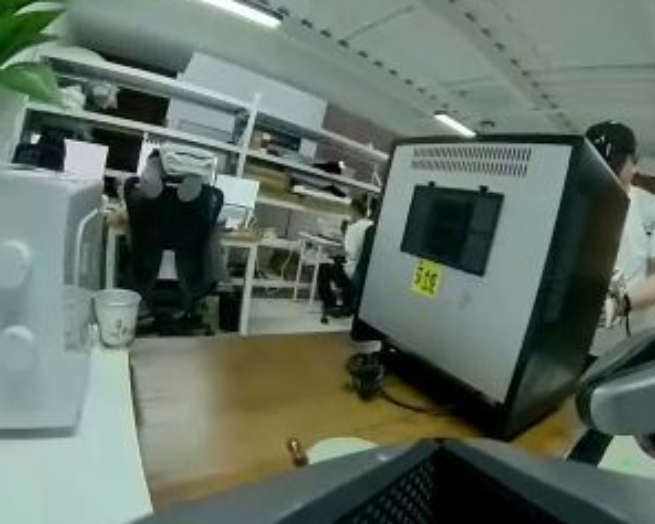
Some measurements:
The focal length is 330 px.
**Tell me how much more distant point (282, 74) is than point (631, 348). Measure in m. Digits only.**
3.72

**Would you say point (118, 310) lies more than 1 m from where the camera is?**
No

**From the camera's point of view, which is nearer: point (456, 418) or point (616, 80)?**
point (456, 418)

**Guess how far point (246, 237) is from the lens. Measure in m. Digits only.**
2.28

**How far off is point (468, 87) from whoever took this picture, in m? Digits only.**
3.44

